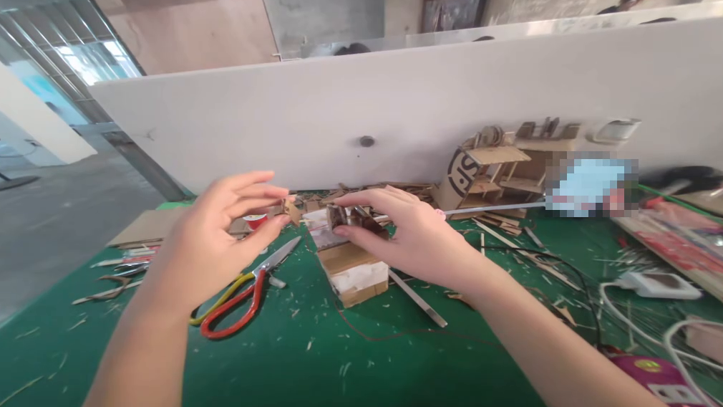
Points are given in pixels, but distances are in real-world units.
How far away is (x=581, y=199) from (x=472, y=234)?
0.279 meters

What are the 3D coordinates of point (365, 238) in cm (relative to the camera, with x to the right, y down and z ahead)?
(0.3, 3.8, 19.1)

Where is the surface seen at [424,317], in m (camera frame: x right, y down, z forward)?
(0.088, 0.213, 0.340)

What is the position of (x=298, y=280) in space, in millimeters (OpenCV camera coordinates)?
(-113, 181, 401)

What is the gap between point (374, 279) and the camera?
31.5cm

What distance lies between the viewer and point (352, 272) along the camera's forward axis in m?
0.277

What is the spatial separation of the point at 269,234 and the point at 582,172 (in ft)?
2.207

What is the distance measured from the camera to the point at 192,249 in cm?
14.0

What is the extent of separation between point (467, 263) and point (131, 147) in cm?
75.3

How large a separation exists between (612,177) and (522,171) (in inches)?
8.88

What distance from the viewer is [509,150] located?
402 mm

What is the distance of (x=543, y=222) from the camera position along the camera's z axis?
1.654 feet

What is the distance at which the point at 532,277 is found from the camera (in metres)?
0.399

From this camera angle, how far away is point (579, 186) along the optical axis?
1.747 feet

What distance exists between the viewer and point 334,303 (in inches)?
14.20

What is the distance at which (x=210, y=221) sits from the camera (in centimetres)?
14.4

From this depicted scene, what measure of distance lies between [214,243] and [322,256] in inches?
4.09

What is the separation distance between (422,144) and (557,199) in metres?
0.329
